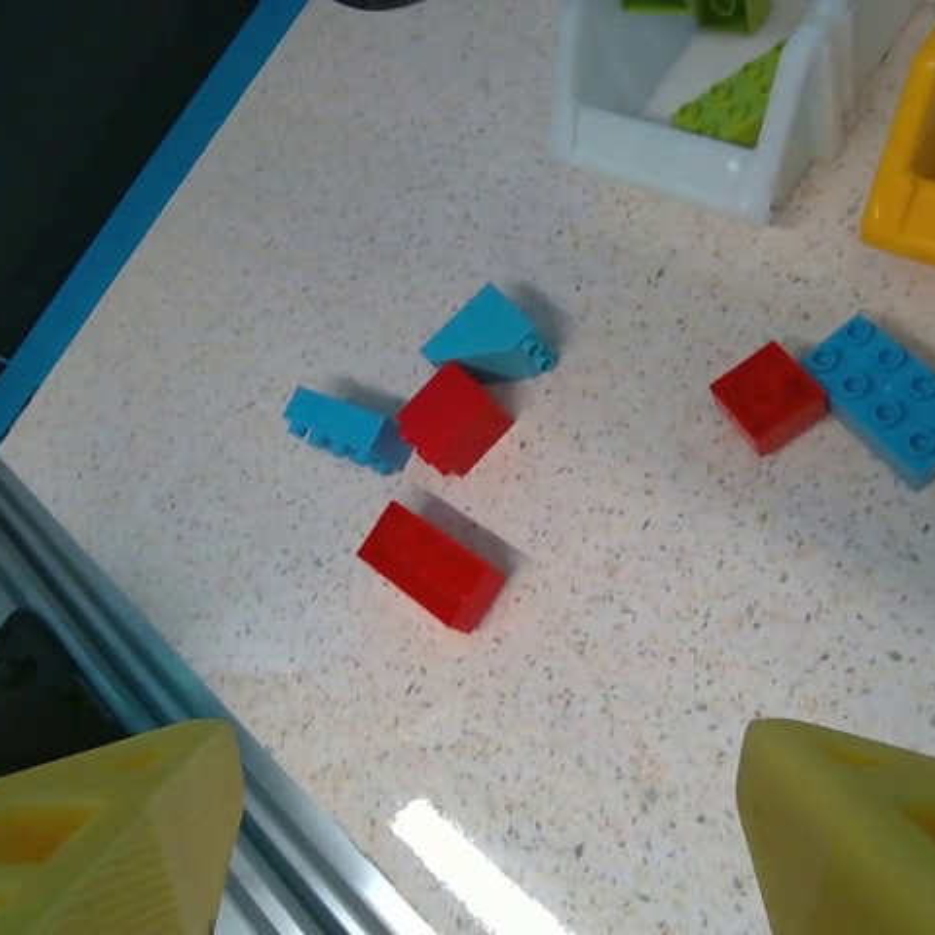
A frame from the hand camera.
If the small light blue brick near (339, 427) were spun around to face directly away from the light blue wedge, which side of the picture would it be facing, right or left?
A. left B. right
A. left
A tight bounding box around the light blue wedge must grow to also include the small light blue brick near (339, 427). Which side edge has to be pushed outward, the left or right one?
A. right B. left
B. left
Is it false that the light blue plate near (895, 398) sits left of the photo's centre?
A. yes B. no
A. yes
